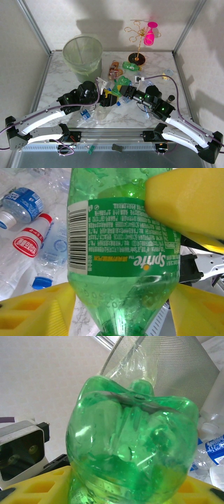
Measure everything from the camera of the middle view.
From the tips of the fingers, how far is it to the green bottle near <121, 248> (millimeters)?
44 millimeters
